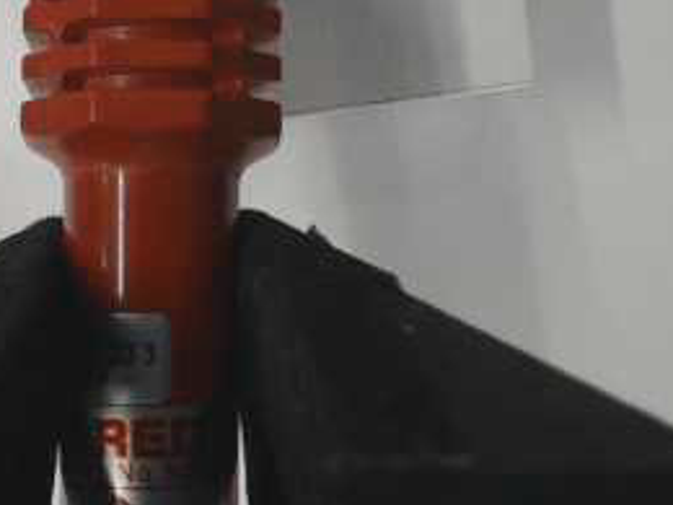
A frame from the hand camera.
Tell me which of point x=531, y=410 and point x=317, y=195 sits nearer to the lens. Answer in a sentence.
Between point x=531, y=410 and point x=317, y=195, the lens is nearest to point x=531, y=410.
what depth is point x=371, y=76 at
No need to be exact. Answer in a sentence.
From where the picture was taken, point x=371, y=76 is about 189 mm away.
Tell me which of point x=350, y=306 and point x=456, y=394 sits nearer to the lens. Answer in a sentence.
In this photo, of point x=350, y=306 and point x=456, y=394, the one closer to the camera is point x=456, y=394.
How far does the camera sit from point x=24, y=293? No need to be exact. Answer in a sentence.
Measured from the camera, point x=24, y=293 is 125 mm away.
